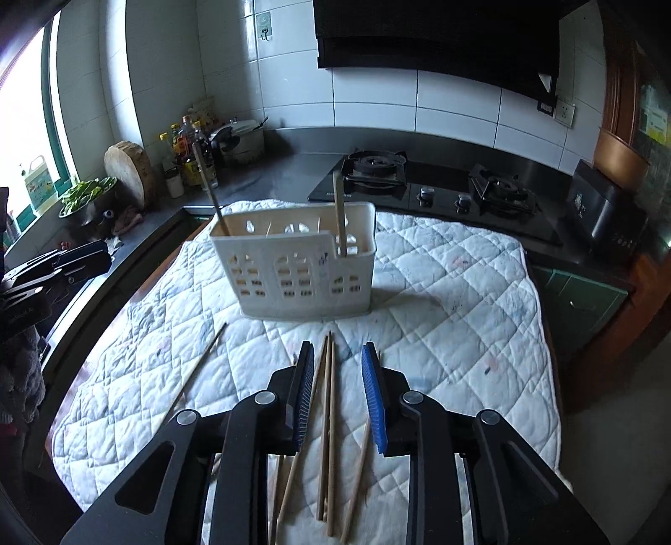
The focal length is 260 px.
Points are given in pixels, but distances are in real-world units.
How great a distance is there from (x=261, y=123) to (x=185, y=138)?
0.345 metres

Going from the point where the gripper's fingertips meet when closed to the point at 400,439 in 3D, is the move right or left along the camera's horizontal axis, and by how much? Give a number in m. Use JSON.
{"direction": "right", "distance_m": 0.018}

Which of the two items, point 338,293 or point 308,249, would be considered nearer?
point 308,249

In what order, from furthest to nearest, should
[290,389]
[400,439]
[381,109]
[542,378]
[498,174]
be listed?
1. [381,109]
2. [498,174]
3. [542,378]
4. [290,389]
5. [400,439]

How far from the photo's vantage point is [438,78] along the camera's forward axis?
0.671 metres

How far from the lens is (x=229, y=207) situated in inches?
25.66

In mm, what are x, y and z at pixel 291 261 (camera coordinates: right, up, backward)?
(-49, 27, -292)

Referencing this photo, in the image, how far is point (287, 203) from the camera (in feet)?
2.075

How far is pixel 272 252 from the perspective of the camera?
0.284m

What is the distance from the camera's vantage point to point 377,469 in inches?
8.65

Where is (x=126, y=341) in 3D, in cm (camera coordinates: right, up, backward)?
(-37.4, -10.1, -34.4)

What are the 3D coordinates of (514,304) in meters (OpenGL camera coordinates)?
(0.303, -0.031, -0.358)

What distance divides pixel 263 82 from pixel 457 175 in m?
0.910

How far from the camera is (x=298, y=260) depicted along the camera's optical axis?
29.3 centimetres

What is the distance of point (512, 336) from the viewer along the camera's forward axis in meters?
0.319

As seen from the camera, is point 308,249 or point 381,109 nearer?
point 308,249

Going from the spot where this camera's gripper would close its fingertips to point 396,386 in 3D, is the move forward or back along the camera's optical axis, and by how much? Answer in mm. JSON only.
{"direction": "back", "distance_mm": 43}

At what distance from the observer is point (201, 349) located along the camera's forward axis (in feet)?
1.101

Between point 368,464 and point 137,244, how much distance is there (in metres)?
0.808

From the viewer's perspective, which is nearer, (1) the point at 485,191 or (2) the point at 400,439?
(2) the point at 400,439

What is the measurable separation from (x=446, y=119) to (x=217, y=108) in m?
1.064

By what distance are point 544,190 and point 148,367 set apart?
1379 mm

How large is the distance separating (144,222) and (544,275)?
49.66 inches

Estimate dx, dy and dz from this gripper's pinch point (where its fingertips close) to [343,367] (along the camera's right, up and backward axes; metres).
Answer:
(0.010, -0.065, -0.184)

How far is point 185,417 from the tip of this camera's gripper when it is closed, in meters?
0.081

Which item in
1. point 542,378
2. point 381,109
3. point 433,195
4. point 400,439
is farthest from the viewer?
point 381,109

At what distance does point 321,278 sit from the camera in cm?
31.5
